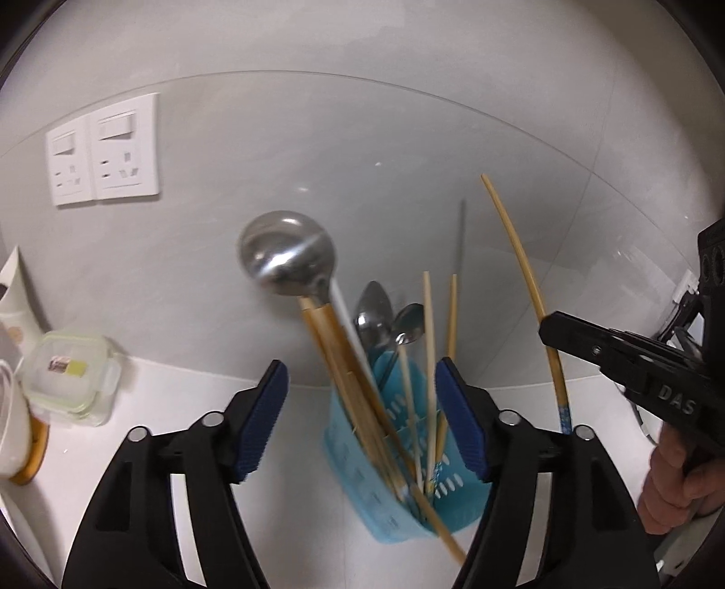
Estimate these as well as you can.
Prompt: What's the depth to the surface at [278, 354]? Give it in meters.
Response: 0.304 m

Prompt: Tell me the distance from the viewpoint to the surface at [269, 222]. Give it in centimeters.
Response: 16.4 cm

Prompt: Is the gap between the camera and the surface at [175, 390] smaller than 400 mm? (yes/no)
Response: yes

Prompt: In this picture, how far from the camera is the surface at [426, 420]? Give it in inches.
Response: 8.0 in

